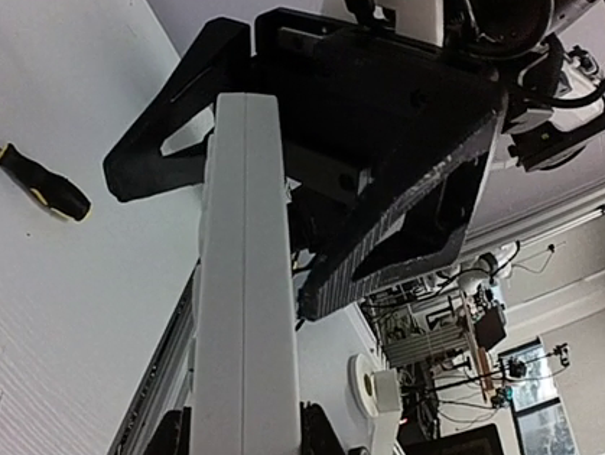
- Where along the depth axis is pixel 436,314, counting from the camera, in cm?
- Approximately 333.5 cm.
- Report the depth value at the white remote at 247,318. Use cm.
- 9.5 cm or so.
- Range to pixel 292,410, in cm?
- It's about 8.3 cm away.
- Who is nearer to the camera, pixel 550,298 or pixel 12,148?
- I'd say pixel 12,148.
